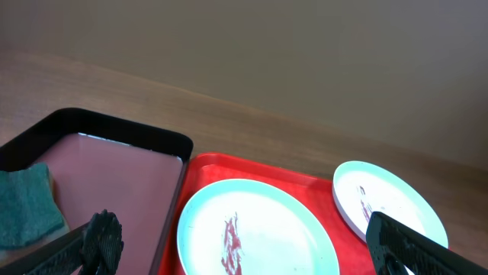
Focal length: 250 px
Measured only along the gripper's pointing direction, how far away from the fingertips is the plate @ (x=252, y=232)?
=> 148 mm along the approach axis.
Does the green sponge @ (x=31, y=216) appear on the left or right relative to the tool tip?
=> Should be left.
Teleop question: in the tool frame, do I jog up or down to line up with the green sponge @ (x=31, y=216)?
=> It's down in the gripper's frame.
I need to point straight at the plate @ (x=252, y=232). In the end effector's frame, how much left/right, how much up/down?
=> Shift 10 mm right and 163 mm down.
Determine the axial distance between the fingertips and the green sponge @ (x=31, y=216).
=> About 89 mm.
